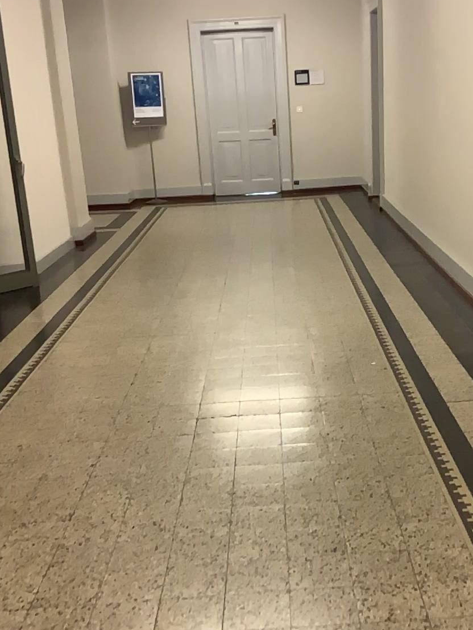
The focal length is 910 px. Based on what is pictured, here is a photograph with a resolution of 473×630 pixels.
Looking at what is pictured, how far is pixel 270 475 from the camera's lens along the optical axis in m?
3.66

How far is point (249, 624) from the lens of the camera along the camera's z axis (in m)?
2.62

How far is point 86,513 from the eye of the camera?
345cm

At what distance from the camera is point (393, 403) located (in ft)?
14.3

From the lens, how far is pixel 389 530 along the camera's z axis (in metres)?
3.13

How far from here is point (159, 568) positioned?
9.82ft

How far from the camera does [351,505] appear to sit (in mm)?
3351
